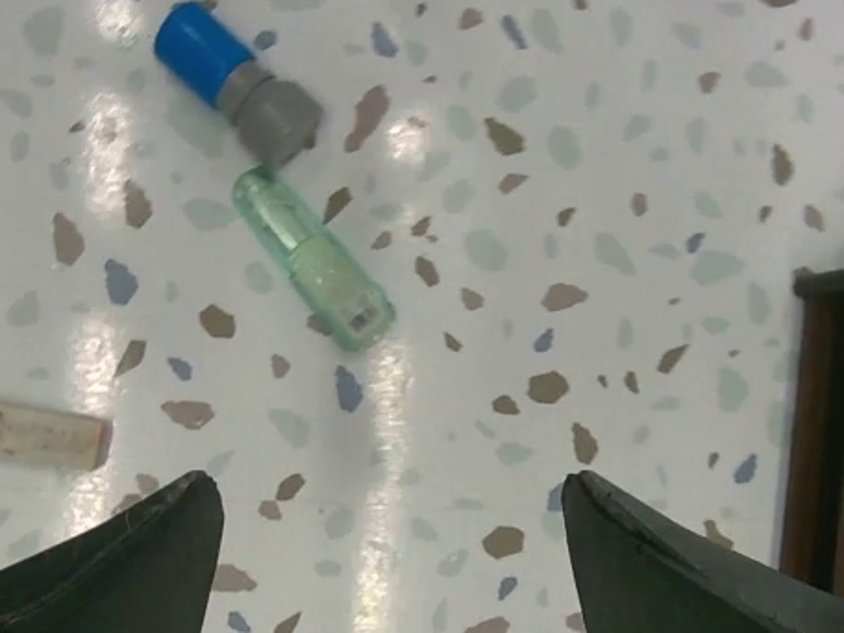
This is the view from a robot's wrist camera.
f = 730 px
### Am I, at my fingertips, closer than 10 inches to the tan eraser block seen at x=0, y=430?
Yes

### From the fingertips, how far forward (along the gripper axis) is the green marker in inches?
5.5 inches

### Is the green marker left or right of the gripper, and by how much in inches?
0.8 inches to the left

